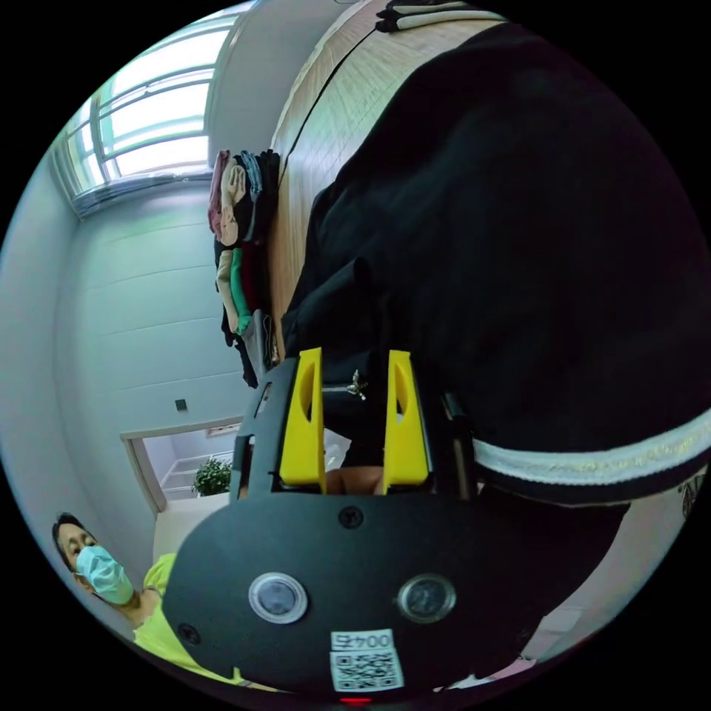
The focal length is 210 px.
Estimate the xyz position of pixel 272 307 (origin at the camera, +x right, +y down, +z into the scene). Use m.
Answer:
(-0.429, -0.274, 0.975)

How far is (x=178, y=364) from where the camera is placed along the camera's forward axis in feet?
6.119

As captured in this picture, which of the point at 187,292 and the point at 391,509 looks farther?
the point at 187,292

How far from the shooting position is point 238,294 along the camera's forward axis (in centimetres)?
98.5

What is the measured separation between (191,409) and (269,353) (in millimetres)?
1908

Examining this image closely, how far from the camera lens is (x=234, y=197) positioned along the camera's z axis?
66.7 centimetres

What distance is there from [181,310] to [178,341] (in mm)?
374

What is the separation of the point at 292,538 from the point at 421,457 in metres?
0.048

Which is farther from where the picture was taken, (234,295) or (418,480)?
(234,295)

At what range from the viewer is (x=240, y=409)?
2216 mm

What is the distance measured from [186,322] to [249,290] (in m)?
1.689

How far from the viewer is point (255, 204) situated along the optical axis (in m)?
0.725

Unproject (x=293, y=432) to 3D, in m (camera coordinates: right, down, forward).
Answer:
(-0.023, 0.026, 0.072)

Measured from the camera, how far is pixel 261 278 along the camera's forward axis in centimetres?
105.9

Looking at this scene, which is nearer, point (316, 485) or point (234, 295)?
point (316, 485)

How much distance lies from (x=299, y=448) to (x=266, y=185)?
113.7 centimetres

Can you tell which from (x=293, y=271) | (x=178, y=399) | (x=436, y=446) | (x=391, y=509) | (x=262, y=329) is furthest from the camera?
(x=178, y=399)

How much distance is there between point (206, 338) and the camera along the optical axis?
80.54 inches

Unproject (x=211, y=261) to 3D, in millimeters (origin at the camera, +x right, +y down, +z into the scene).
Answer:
(-1834, -1257, 2048)

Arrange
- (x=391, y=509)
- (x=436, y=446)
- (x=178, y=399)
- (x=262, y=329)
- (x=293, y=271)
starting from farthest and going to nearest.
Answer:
(x=178, y=399) → (x=262, y=329) → (x=293, y=271) → (x=436, y=446) → (x=391, y=509)

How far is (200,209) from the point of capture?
75.05 inches

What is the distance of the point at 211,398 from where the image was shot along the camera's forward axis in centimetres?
205.8

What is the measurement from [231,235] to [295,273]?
706 millimetres
